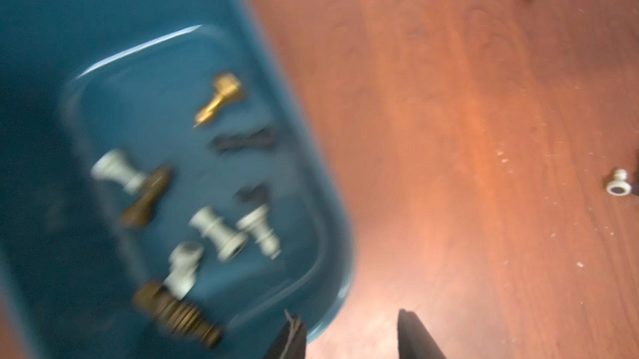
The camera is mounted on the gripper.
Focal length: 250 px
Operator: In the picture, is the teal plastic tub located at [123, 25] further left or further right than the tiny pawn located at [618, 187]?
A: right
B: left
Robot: B
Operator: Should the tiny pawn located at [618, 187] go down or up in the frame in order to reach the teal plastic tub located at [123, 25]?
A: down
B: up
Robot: B
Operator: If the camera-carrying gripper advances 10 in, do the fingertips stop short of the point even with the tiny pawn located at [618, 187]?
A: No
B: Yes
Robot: A
